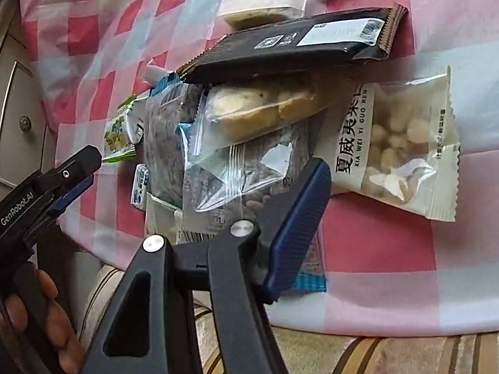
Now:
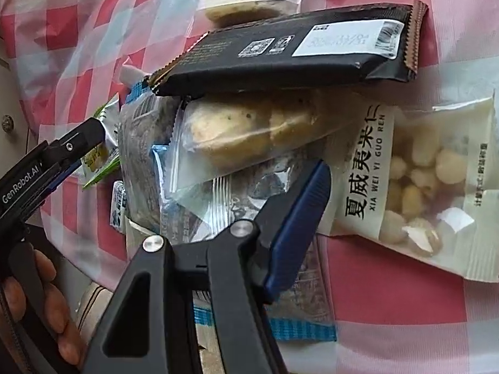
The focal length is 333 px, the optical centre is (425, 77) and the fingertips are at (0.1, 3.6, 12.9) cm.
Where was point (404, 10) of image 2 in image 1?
[386, 11]
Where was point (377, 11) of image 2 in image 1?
[365, 12]
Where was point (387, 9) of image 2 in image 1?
[373, 11]
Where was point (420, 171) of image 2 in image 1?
[396, 135]
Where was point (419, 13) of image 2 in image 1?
[398, 14]
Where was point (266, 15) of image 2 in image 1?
[276, 19]
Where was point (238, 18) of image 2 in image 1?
[253, 22]
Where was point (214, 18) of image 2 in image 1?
[232, 22]
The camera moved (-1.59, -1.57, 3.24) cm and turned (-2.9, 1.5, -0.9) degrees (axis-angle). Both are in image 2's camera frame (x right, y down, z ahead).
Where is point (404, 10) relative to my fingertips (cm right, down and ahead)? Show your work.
In image 1: (386, 11)
Lens distortion: small
With the camera's turn undone = (386, 11) rotated by (2.9, -1.5, 0.9) degrees = (378, -8)
Disparity in x = 378 - 404 = -26 px
Pixels from centre = 378 - 425 = -47 px
Depth = (focal length * move right - pixels from centre * move ahead) / disparity = (333 * (-1.59) - (-47) * 3.24) / (-26) = (-529.47 - (-152.28)) / (-26) = -377.19 / (-26) = 14.5 cm
Right of the camera = (x - centre x) * depth / focal length = (404 - 425) * 14.5 / 333 = -0.9 cm
Down from the camera = (y - centre y) * depth / focal length = (10 - 77) * 14.5 / 333 = -2.9 cm
Offset = (right, down, depth) - fingertips = (-0.9, -2.9, 14.5) - (0.1, 3.6, 12.9) = (-1.0, -6.5, 1.6) cm
Is that point where the fingertips would close? no
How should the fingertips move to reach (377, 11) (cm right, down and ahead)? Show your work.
In image 1: (365, 12)
Lens distortion: small
With the camera's turn undone = (365, 12) rotated by (2.9, -1.5, 0.9) degrees = (356, -7)
Disparity in x = 356 - 377 = -21 px
Pixels from centre = 356 - 425 = -69 px
Depth = (focal length * move right - pixels from centre * move ahead) / disparity = (333 * (-1.59) - (-69) * 3.24) / (-21) = (-529.47 - (-223.56)) / (-21) = -305.91 / (-21) = 14.6 cm
Right of the camera = (x - centre x) * depth / focal length = (377 - 425) * 14.6 / 333 = -2.1 cm
Down from the camera = (y - centre y) * depth / focal length = (11 - 77) * 14.6 / 333 = -2.9 cm
Offset = (right, down, depth) - fingertips = (-2.1, -2.9, 14.6) - (0.1, 3.6, 12.9) = (-2.2, -6.5, 1.7) cm
Is that point where the fingertips would close? no
